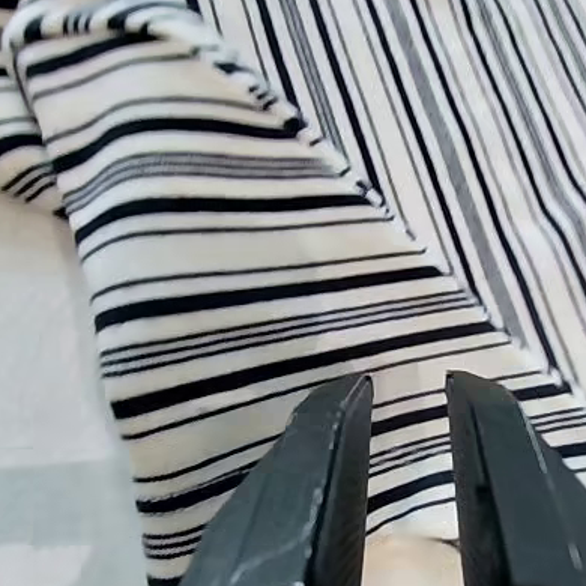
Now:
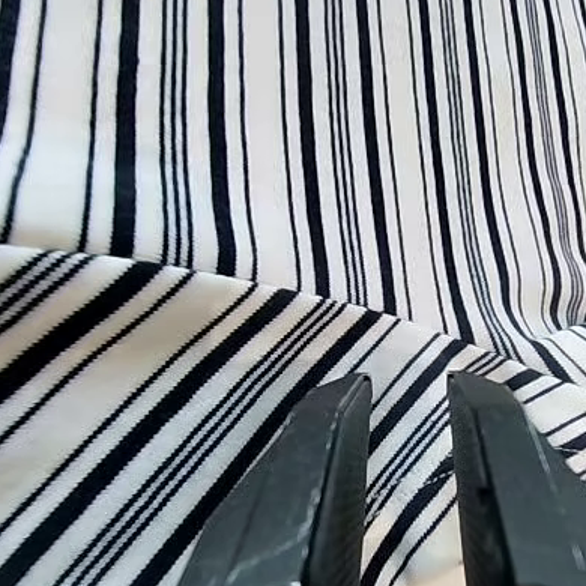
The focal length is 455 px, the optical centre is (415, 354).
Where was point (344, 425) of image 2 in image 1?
on the gripper
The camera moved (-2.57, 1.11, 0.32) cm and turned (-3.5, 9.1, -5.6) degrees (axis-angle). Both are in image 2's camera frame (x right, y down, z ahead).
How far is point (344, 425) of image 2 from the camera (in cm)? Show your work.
Match in image 1: it moves with the camera, so can't triangulate
Depth by eye ≈ 7.6 cm
